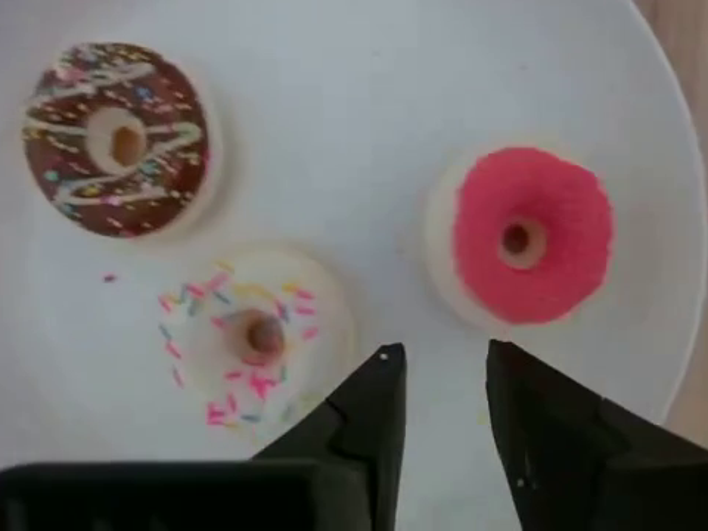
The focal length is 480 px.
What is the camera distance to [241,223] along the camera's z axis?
0.129m

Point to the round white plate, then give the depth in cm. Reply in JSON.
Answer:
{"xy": [363, 89], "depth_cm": 12.8}

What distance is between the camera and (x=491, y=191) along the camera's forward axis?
113mm

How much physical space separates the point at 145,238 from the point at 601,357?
12.2 cm

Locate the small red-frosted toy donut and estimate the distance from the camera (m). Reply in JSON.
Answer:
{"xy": [530, 233], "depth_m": 0.116}

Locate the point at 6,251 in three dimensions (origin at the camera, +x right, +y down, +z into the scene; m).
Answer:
(-0.084, -0.003, 0.123)

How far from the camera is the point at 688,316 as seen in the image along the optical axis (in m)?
0.115

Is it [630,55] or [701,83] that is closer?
[630,55]

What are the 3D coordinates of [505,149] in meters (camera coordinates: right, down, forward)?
(0.038, -0.029, 0.116)

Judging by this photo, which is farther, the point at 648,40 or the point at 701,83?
the point at 701,83

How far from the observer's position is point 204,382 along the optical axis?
0.400 feet

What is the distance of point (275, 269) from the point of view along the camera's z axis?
12.1cm

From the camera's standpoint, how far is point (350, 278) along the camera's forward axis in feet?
0.421

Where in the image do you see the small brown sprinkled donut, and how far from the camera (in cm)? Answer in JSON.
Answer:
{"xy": [121, 139], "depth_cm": 12.1}

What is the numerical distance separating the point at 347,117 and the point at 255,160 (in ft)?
0.087

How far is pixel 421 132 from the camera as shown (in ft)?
0.424

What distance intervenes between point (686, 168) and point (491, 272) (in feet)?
0.182

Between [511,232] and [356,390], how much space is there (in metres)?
0.062

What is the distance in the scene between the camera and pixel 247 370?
4.81 inches
